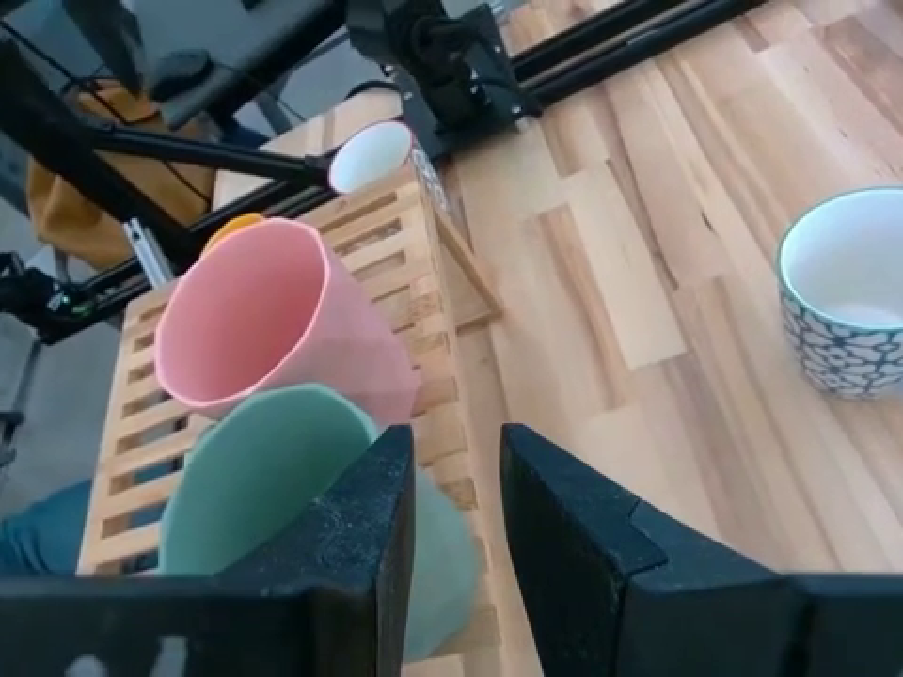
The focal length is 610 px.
end effector approach offset of the blue-patterned mug at 888,251:
22.1 cm
end effector lateral offset to the blue-patterned mug at 888,251:
right: 24.7 cm
fingertip distance (the pink mug at 273,322):
19.5 cm
